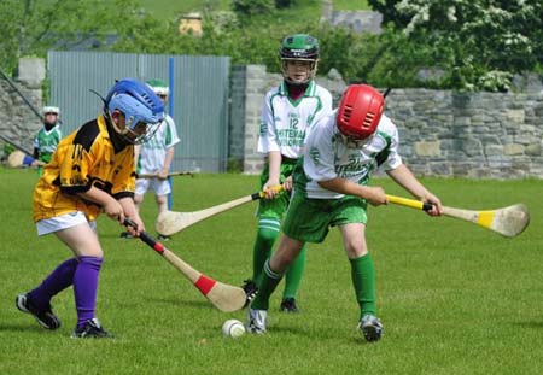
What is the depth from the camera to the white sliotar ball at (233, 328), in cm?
1726.6
